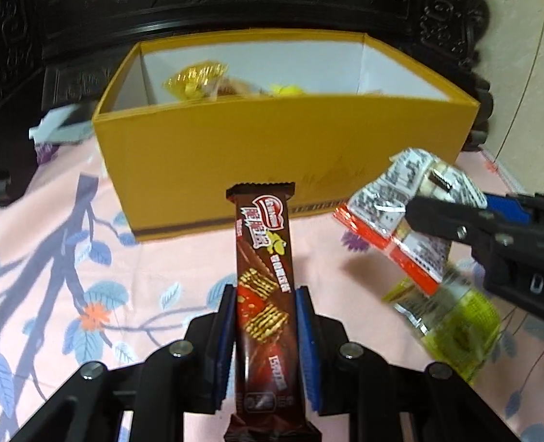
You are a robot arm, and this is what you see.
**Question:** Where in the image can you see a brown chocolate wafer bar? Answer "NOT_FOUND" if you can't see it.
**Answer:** (264, 278)

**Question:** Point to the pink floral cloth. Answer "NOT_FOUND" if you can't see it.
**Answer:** (38, 259)

